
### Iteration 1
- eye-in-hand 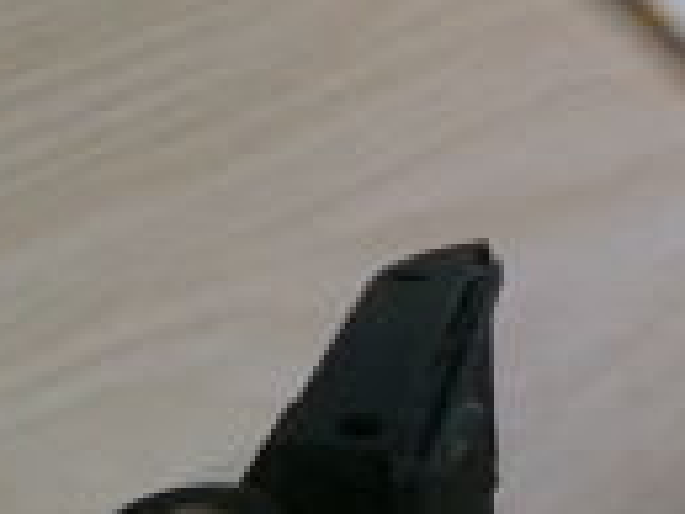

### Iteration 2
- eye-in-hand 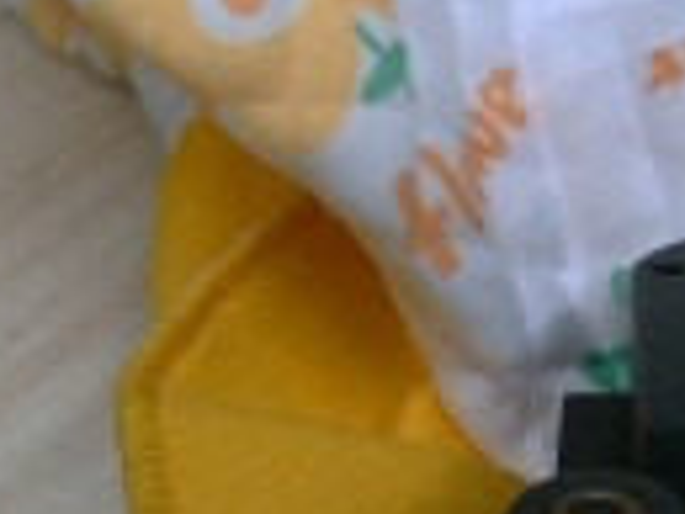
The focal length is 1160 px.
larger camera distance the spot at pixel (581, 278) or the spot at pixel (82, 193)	the spot at pixel (82, 193)
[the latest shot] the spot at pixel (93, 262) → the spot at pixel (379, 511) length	0.054 metres
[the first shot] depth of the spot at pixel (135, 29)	0.193 metres
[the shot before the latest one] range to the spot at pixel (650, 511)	0.132 metres
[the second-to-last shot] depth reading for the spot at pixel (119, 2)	0.198 metres
